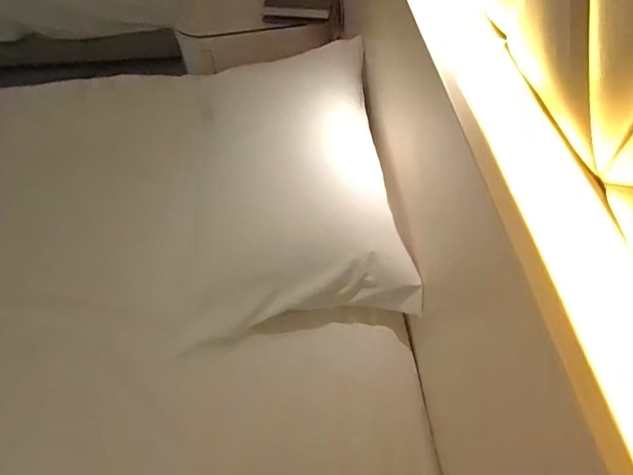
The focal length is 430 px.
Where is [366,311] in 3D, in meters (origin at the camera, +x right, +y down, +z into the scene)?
(0.097, 0.142, 0.816)

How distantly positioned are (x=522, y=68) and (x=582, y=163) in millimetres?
165

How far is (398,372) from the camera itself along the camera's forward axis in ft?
2.36

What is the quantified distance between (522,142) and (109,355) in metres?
0.54

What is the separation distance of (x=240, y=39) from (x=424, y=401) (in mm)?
1301

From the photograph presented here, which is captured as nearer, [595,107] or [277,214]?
[595,107]

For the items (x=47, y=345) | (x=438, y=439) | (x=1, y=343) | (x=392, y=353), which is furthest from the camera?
(x=392, y=353)

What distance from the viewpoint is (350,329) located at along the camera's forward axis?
2.491 ft

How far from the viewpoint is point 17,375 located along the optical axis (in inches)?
14.71

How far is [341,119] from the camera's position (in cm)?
90.0

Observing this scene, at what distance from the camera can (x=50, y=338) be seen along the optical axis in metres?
0.40

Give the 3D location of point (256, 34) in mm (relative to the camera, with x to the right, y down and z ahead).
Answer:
(-205, -694, 1468)

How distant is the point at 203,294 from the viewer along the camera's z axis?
652mm

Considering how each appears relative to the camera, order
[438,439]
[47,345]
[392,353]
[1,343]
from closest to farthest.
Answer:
[1,343], [47,345], [438,439], [392,353]

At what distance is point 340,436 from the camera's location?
64.2 centimetres

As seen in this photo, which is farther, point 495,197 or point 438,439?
point 438,439

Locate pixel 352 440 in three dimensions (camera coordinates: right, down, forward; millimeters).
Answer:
(54, 305, 641)

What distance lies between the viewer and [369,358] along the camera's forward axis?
72.5 centimetres

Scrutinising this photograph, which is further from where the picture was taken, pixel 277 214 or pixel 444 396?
pixel 277 214

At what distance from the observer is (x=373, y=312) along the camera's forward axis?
0.82 m

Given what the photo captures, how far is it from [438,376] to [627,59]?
0.52 metres

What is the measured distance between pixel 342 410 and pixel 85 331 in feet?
1.27

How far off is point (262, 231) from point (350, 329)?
234 millimetres
